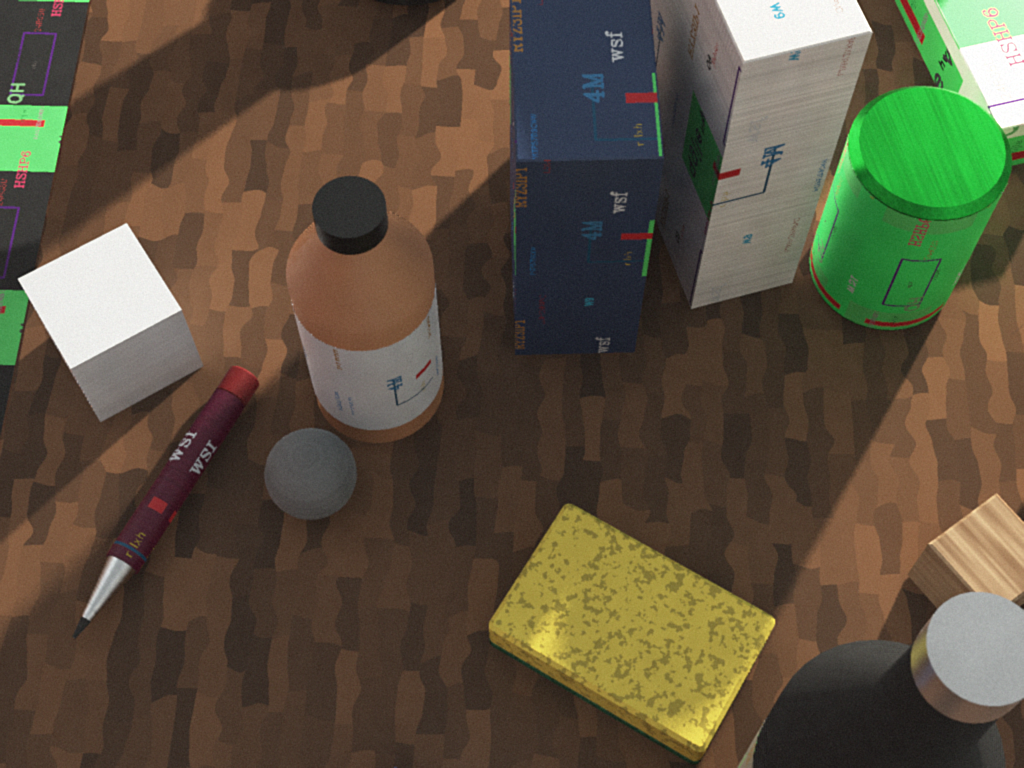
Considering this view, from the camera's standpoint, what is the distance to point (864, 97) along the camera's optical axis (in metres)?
0.84

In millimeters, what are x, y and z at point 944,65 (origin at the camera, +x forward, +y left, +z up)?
(825, -234, 172)

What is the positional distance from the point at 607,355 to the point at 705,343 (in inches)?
1.97

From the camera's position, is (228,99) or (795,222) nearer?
(795,222)

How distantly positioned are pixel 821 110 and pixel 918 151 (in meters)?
0.07

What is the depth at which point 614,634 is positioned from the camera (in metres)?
0.67

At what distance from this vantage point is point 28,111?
189.5 cm

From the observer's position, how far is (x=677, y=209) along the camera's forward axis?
75.4cm

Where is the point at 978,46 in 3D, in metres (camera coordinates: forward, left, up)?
(0.804, -0.246, 0.178)

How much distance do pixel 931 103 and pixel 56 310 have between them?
1.367 ft

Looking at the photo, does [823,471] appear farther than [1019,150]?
No

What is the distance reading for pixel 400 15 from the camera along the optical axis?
86.5 centimetres

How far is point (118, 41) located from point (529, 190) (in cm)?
33.7

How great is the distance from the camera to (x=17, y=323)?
1.76 m

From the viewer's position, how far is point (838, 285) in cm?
75.5

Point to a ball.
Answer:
[310, 473]

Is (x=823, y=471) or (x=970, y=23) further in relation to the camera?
(x=970, y=23)

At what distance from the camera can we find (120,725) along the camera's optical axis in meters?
0.68
